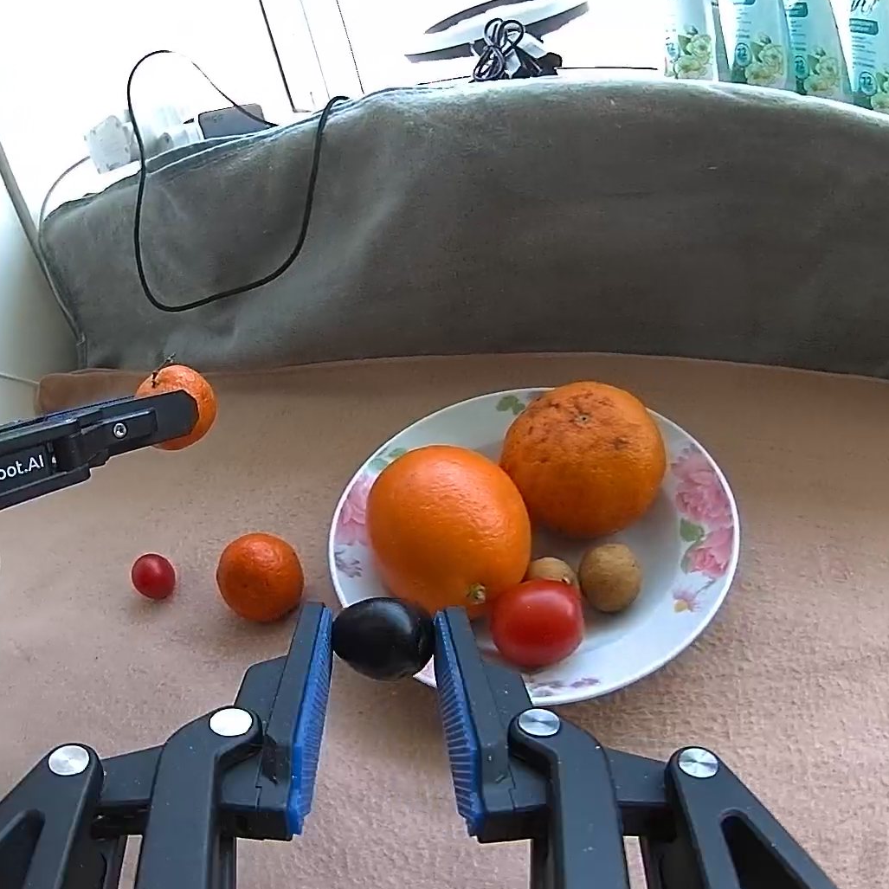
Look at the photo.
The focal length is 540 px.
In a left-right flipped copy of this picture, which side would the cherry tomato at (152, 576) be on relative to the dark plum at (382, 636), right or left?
right
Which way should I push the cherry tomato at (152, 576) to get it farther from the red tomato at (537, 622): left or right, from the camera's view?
left
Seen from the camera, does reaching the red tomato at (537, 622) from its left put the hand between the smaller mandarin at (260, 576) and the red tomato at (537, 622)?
yes
